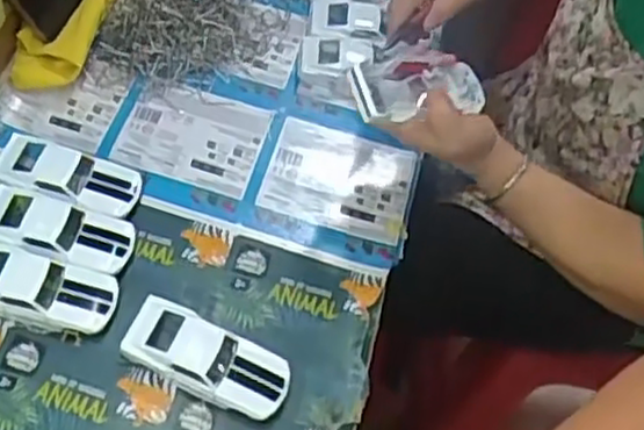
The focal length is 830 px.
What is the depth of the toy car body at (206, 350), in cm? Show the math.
Endpoints: (131, 322), (284, 400)
Real size: about 13.5 cm
Apparent size = sqrt((284 - 131)^2 + (400 - 322)^2) = 172 px
Distance = focal length * real size / apparent size = 830 * 13.5 / 172 = 65.1 cm
